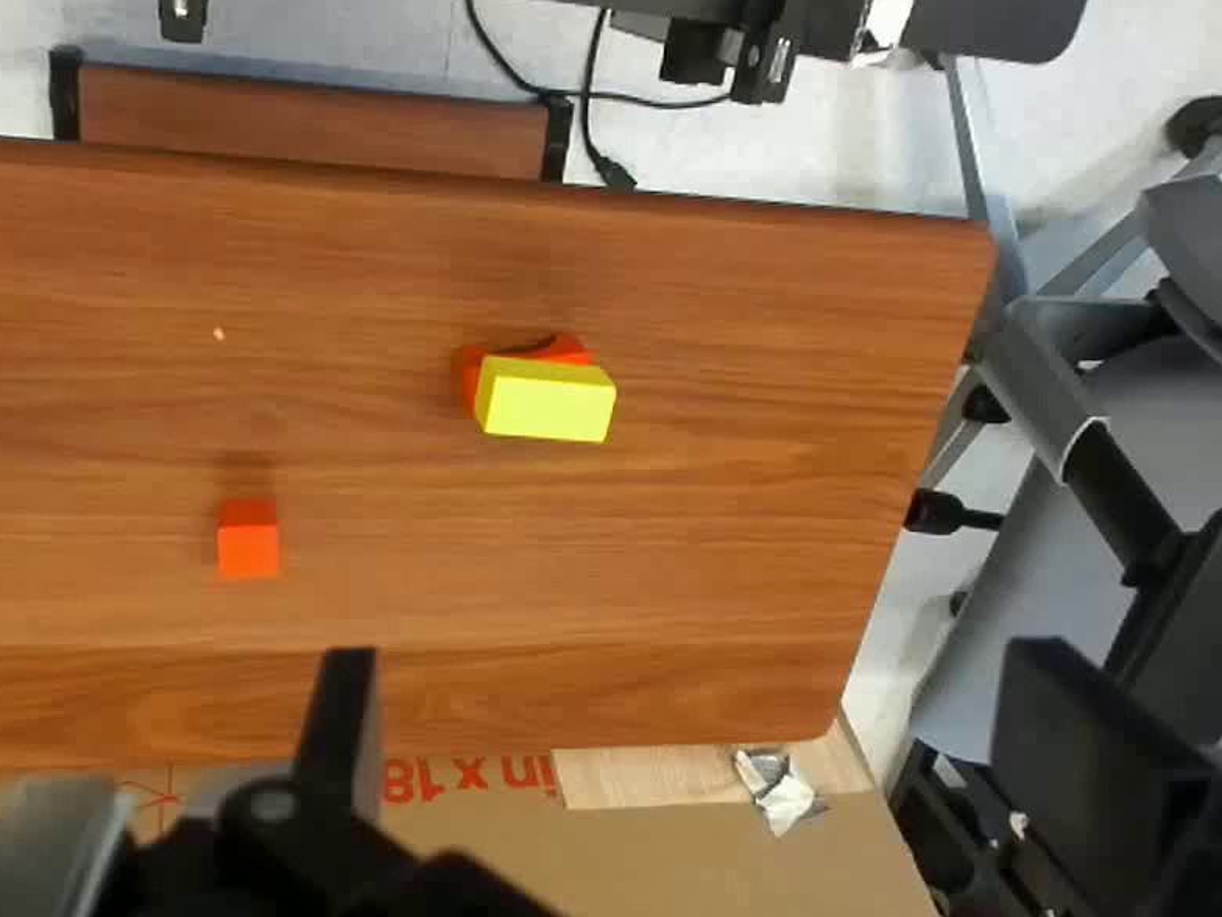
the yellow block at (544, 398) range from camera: 55 cm
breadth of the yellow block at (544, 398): 4 cm
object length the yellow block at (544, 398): 7 cm
